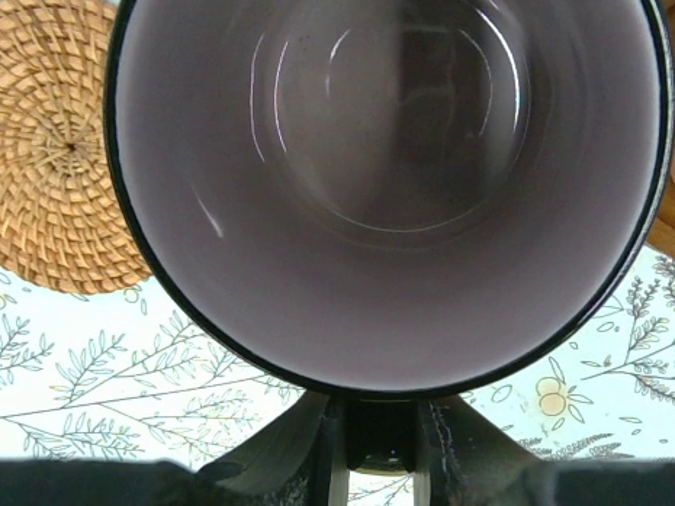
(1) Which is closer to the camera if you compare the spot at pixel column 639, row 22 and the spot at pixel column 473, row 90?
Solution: the spot at pixel column 639, row 22
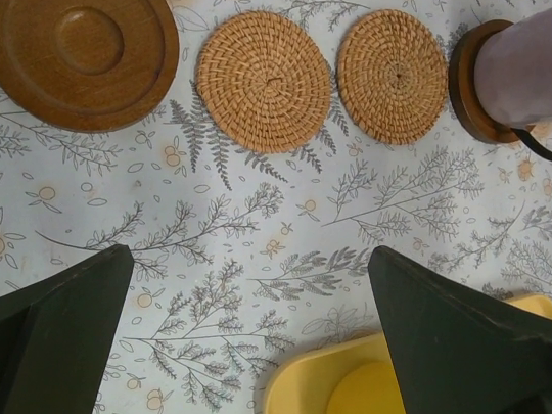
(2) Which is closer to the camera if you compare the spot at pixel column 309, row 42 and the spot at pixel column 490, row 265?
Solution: the spot at pixel column 309, row 42
